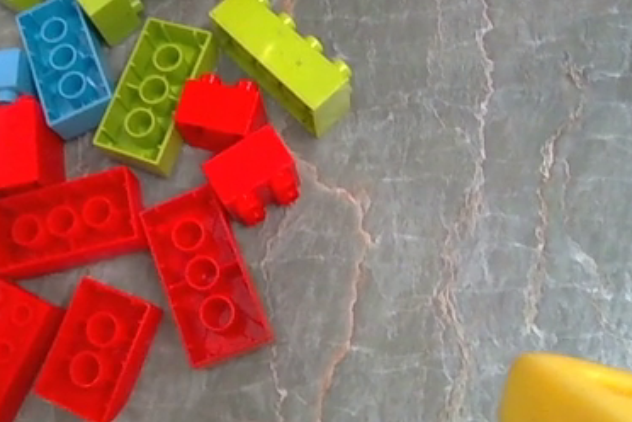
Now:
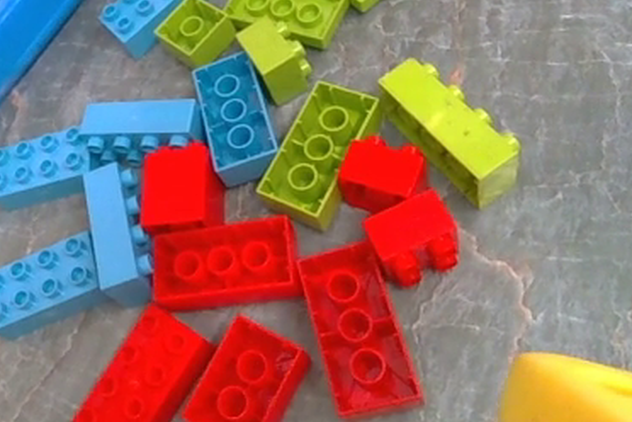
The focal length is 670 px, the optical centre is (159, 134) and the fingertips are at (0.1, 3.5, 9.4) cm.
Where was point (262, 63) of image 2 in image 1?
[89, 3]
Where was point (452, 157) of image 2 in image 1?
[287, 89]
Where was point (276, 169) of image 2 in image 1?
[111, 117]
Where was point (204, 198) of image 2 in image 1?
[38, 156]
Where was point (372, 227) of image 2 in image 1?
[212, 170]
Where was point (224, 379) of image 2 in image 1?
[74, 346]
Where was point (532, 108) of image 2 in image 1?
[362, 29]
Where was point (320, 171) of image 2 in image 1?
[157, 114]
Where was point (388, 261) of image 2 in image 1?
[230, 203]
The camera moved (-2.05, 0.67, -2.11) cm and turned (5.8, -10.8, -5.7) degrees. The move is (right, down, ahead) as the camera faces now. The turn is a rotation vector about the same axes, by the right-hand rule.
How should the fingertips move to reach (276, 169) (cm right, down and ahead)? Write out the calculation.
In image 1: (111, 117)
Lens distortion: small
With the camera's turn undone = (111, 117) rotated by (-5.8, 10.8, 5.7) degrees = (236, 187)
Disparity in x = 236 − 276 = -40 px
Pixels from centre = 236 − 159 = 77 px
Depth = (focal length × move right − pixels from centre × move ahead) ÷ disparity = (670 × (-2.05) − 77 × (-2.11)) ÷ (-40) = (-1373.5 − (-162.47)) ÷ (-40) = -1211.03 ÷ (-40) = 30.3 cm
Right of the camera = (x − centre x) × depth ÷ focal length = (276 − 159) × 30.3 ÷ 670 = 5.3 cm
Down from the camera = (y − centre y) × depth ÷ focal length = (169 − 134) × 30.3 ÷ 670 = 1.6 cm
Offset = (right, down, depth) − fingertips = (5.3, 1.6, 30.3) − (0.1, 3.5, 9.4) = (5.2, -1.9, 20.9) cm
Between the fingers? no
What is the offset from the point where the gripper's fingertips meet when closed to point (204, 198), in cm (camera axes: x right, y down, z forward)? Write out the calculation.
In image 1: (38, 156)
Lens distortion: small
With the camera's turn undone = (38, 156) rotated by (-5.8, 10.8, 5.7) degrees = (160, 218)
Disparity in x = 160 − 204 = -44 px
Pixels from centre = 160 − 159 = 1 px
Depth = (focal length × move right − pixels from centre × move ahead) ÷ disparity = (670 × (-2.05) − 1 × (-2.11)) ÷ (-44) = (-1373.5 − (-2.11)) ÷ (-44) = -1371.39 ÷ (-44) = 31.2 cm
Right of the camera = (x − centre x) × depth ÷ focal length = (204 − 159) × 31.2 ÷ 670 = 2.1 cm
Down from the camera = (y − centre y) × depth ÷ focal length = (198 − 134) × 31.2 ÷ 670 = 3.0 cm
Offset = (right, down, depth) − fingertips = (2.1, 3.0, 31.2) − (0.1, 3.5, 9.4) = (2.0, -0.5, 21.8) cm
Between the fingers? no
